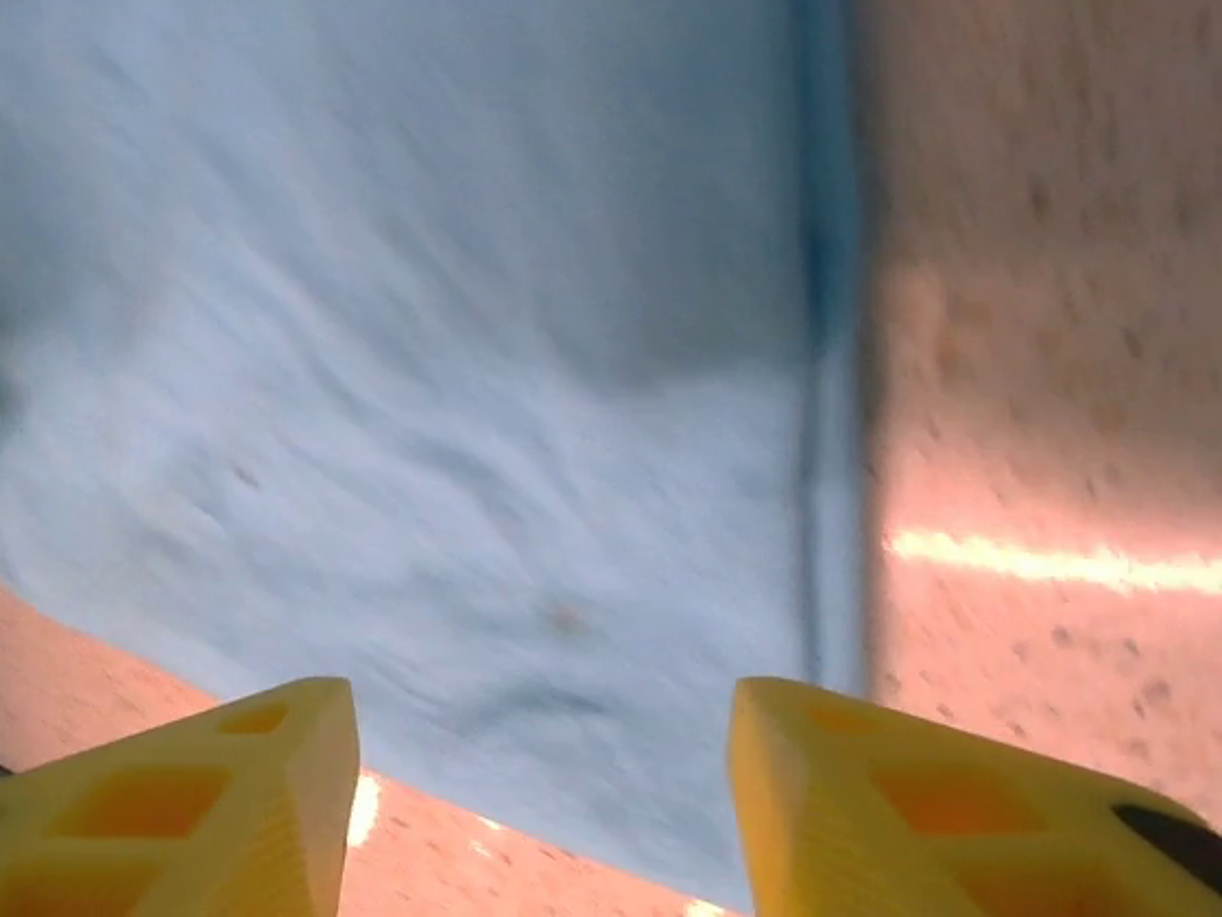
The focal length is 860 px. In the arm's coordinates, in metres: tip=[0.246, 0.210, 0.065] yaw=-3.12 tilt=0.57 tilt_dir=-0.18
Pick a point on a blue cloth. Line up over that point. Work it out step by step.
Blue cloth: at (363, 241)
Spot straight below the gripper: (732, 506)
Error right in the picture ≈ -0.076 m
Error up in the picture ≈ 0.038 m
Picture right, in the arm's axes = (cos(yaw), sin(yaw)) = (cos(-3.12), sin(-3.12)) = (-1.000, -0.022)
Picture up, in the arm's axes = (-sin(yaw), cos(yaw)) = (0.022, -1.000)
Move = error right × picture right + error up × picture up = -0.076 × (-1.000, -0.022) + 0.038 × (0.022, -1.000) = (0.077, -0.036) m
New position = tip + move = (0.246, 0.210) + (0.077, -0.036) = (0.323, 0.174) m
Length of the move = √(0.077² + (-0.036)²) = 0.085 m
Lined up before moving (within 0.02 m)? 0.085 ≥ 0.02, so no
